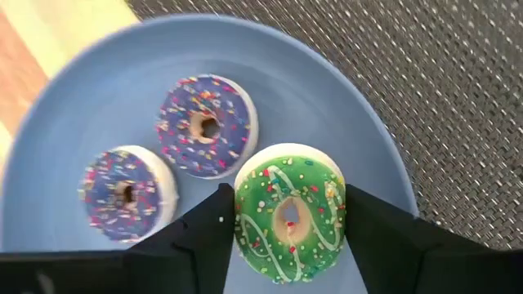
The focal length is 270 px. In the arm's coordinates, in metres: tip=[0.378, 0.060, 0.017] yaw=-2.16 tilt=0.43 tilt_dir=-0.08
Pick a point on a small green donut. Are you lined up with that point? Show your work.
Small green donut: pixel (289, 175)
Spot straight below the gripper: (287, 194)
Offset right in the picture ≈ 0.003 m
Offset up in the picture ≈ 0.008 m
Picture right, in the arm's axes = (cos(yaw), sin(yaw)) = (cos(-2.16), sin(-2.16)) = (-0.556, -0.831)
Picture up, in the arm's axes = (-sin(yaw), cos(yaw)) = (0.831, -0.556)
Move = offset right × picture right + offset up × picture up = 0.003 × (-0.556, -0.831) + 0.008 × (0.831, -0.556) = (0.005, -0.007) m
Target = tip + move = (0.378, 0.060) + (0.005, -0.007) = (0.383, 0.053) m
Distance to move = √(0.005² + (-0.007)²) = 0.009 m
Lined up (within 0.02 m)? 0.009 < 0.02, so yes
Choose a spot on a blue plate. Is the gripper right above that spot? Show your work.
Blue plate: pixel (93, 113)
Spot straight below the gripper: (287, 194)
Offset right in the picture ≈ -0.105 m
Offset up in the picture ≈ 0.038 m
Picture right, in the arm's axes = (cos(yaw), sin(yaw)) = (cos(-2.16), sin(-2.16)) = (-0.556, -0.831)
Picture up, in the arm's axes = (-sin(yaw), cos(yaw)) = (0.831, -0.556)
Move = offset right × picture right + offset up × picture up = -0.105 × (-0.556, -0.831) + 0.038 × (0.831, -0.556) = (0.090, 0.066) m
Target = tip + move = (0.378, 0.060) + (0.090, 0.066) = (0.468, 0.126) m
Distance to move = √(0.090² + 0.066²) = 0.112 m
Lined up (within 0.02 m)? 0.112 ≥ 0.02, so no
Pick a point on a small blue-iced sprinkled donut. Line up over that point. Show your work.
Small blue-iced sprinkled donut: pixel (207, 99)
Spot straight below the gripper: (287, 194)
Offset right in the picture ≈ -0.036 m
Offset up in the picture ≈ 0.041 m
Picture right, in the arm's axes = (cos(yaw), sin(yaw)) = (cos(-2.16), sin(-2.16)) = (-0.556, -0.831)
Picture up, in the arm's axes = (-sin(yaw), cos(yaw)) = (0.831, -0.556)
Move = offset right × picture right + offset up × picture up = -0.036 × (-0.556, -0.831) + 0.041 × (0.831, -0.556) = (0.054, 0.007) m
Target = tip + move = (0.378, 0.060) + (0.054, 0.007) = (0.432, 0.067) m
Distance to move = √(0.054² + 0.007²) = 0.054 m
Lined up already (within 0.02 m)? 0.054 ≥ 0.02, so no
